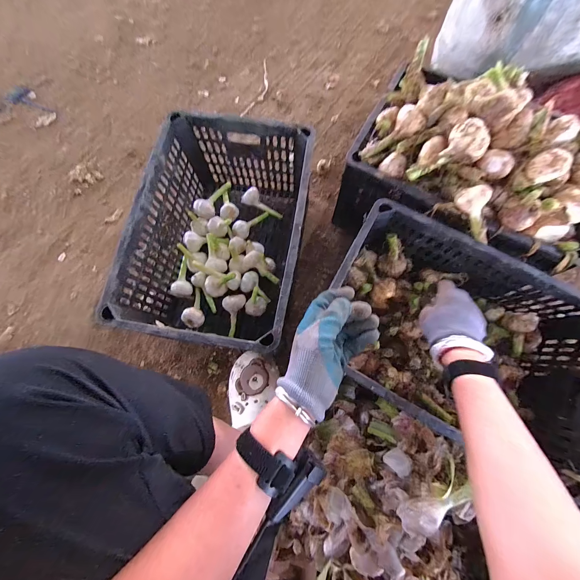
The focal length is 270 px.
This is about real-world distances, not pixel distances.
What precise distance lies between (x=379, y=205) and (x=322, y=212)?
27.0 cm

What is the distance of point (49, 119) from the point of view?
0.835 m

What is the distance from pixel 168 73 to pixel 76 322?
0.821 m

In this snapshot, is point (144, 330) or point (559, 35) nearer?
point (144, 330)

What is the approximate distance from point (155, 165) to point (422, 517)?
72.0cm

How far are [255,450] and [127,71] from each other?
46.14 inches

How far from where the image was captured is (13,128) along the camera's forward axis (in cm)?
81.3

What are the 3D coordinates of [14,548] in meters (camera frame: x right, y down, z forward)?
(-0.201, 0.189, 0.195)

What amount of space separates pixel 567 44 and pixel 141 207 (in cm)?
93.1

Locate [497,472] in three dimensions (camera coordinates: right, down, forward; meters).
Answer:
(0.189, 0.167, 0.244)

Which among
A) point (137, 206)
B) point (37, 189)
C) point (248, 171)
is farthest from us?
point (37, 189)

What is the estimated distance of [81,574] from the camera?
206mm

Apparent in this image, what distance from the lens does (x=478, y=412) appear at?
28.6 cm

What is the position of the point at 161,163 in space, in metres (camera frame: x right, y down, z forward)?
(-0.249, -0.245, 0.518)

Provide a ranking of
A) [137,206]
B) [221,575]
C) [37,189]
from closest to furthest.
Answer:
[221,575]
[137,206]
[37,189]

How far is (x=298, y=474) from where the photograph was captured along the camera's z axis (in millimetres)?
291

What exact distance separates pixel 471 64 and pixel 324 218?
0.502 meters

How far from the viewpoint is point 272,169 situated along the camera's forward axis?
63.5 centimetres

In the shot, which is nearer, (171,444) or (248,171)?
(171,444)

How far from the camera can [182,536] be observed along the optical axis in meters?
0.231

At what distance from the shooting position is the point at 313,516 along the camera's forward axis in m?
0.493

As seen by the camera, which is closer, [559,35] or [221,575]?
[221,575]

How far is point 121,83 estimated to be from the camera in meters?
0.859
